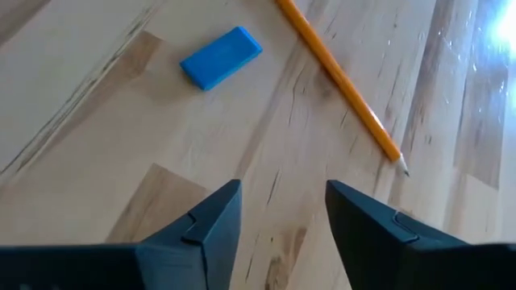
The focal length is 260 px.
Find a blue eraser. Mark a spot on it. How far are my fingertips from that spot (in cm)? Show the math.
Where the fingertips would meet: at (288, 189), depth: about 10.9 cm
Blue eraser: at (220, 57), depth: about 14.5 cm
Ahead = object depth - fingertip depth = 14.5 - 10.9 = 3.6 cm
Right of the fingertips: about -3.4 cm
Down from the fingertips: about -6.7 cm
Straight-line distance = sqrt(ahead^2 + right^2 + down^2) = sqrt(3.6^2 + (-3.4)^2 + (-6.7)^2) = 8.3 cm
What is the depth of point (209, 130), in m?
0.136
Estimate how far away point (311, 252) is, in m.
0.133
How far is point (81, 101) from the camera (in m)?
0.121
